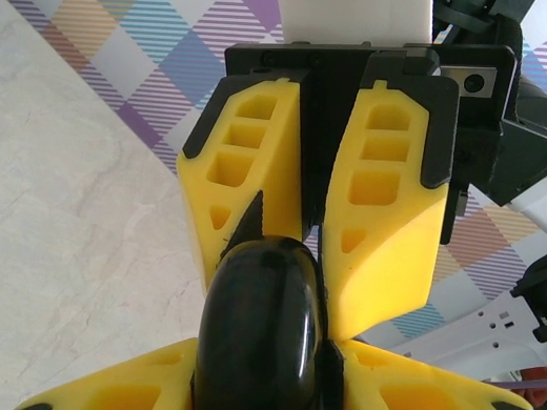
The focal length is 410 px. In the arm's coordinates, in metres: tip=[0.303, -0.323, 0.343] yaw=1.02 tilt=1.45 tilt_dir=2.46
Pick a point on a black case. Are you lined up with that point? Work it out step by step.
Black case: pixel (257, 340)
Spot straight below the gripper: (269, 360)
Gap right in the picture ~ -0.023 m
Gap up in the picture ~ -0.016 m (measured parallel to the ground, though from here the point appears above the landing spot)
Picture right, in the arm's axes = (cos(yaw), sin(yaw)) = (cos(1.02), sin(1.02)) = (0.523, 0.852)
Picture up, in the arm's axes = (-sin(yaw), cos(yaw)) = (-0.852, 0.523)
Move = gap right * picture right + gap up * picture up = -0.023 * (0.523, 0.852) + (-0.016) * (-0.852, 0.523) = (0.002, -0.028) m
Goal = tip + move = (0.303, -0.323) + (0.002, -0.028) = (0.305, -0.351) m
Distance to move = sqrt(0.002**2 + (-0.028)**2) = 0.028 m
Lined up (within 0.02 m)? 0.028 >= 0.02, so no
